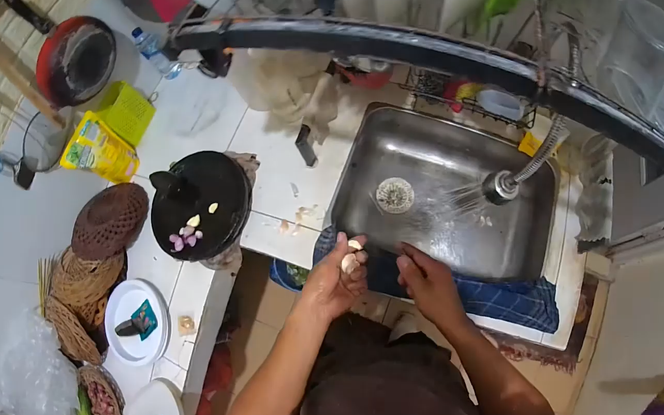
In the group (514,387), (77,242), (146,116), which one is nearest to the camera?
(514,387)

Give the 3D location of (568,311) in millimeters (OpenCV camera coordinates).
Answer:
(492, 200, 498)

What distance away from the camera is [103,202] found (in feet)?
2.205

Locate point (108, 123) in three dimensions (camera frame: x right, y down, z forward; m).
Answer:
(-0.587, -0.239, 0.672)

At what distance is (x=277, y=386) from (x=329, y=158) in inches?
18.60

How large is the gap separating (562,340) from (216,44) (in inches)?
29.23

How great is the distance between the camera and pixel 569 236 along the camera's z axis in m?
0.548

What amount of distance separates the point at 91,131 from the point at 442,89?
0.803 m

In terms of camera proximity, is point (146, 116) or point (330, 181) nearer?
point (330, 181)

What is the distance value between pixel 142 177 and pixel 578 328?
5.974 feet

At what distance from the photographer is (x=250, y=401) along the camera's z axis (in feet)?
1.177

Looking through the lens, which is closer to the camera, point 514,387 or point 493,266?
point 514,387

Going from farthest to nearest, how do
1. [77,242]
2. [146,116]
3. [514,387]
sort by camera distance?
1. [146,116]
2. [77,242]
3. [514,387]

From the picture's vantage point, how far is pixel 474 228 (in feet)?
2.365

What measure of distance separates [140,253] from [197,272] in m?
0.191

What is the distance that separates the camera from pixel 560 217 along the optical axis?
568mm

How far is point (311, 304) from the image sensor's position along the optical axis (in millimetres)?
423

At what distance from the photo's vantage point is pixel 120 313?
63.1 cm

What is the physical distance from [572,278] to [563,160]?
10.59 inches

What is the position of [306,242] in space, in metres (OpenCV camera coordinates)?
(-0.052, 0.070, 0.637)

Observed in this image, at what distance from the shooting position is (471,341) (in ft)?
1.121

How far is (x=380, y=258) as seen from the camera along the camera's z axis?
0.581 m
